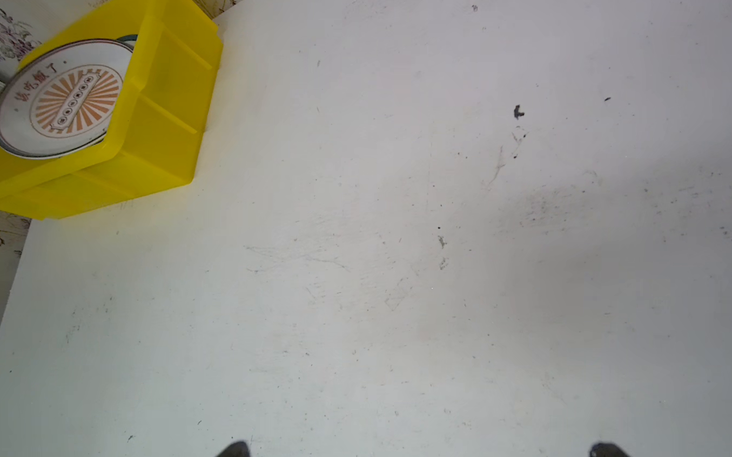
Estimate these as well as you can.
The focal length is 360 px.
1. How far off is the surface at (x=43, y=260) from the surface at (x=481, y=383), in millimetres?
712
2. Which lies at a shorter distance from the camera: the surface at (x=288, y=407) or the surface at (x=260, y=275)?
surface at (x=288, y=407)
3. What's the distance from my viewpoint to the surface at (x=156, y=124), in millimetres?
468
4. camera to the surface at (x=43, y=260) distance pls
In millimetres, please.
649
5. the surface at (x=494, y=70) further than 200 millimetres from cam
yes
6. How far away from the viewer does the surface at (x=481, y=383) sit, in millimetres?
236
